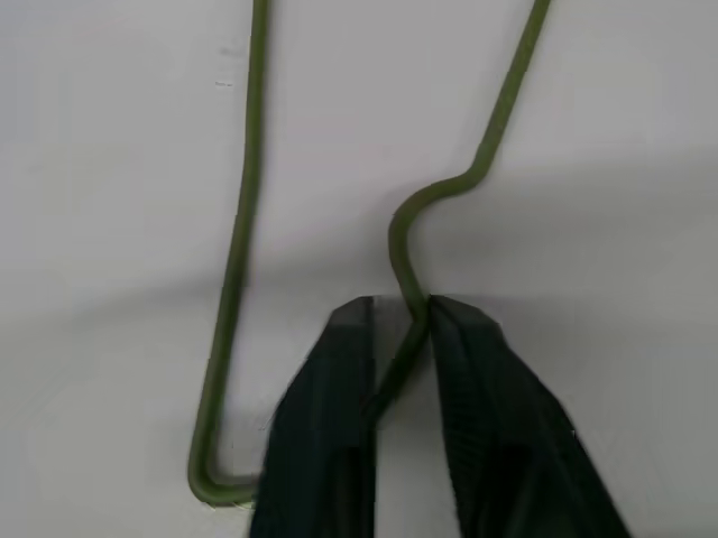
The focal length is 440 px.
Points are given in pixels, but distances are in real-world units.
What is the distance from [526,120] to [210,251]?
81 millimetres

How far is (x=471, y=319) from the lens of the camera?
0.08m

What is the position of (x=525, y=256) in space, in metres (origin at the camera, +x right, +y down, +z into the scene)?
(0.038, -0.003, 0.098)

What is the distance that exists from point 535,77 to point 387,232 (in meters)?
0.05

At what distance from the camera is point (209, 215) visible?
0.11 metres

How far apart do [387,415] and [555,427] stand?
0.04m

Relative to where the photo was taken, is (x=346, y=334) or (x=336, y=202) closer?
(x=346, y=334)

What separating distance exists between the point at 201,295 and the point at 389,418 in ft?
0.17

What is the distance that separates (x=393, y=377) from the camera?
9.4cm

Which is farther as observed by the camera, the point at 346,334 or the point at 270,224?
the point at 270,224

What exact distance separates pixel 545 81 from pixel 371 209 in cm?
5.2

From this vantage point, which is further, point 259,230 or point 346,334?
point 259,230

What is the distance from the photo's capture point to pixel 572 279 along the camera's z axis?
0.10m

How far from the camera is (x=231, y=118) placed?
10.8cm

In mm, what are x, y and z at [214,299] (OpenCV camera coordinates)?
(-32, 7, 103)

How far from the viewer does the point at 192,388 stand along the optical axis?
0.10 meters

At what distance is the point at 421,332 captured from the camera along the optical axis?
94 mm

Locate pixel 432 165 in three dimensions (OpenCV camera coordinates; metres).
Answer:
(0.018, -0.024, 0.103)

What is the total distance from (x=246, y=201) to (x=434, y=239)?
44 millimetres

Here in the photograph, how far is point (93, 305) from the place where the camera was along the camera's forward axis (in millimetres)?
104

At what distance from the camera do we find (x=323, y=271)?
0.329ft
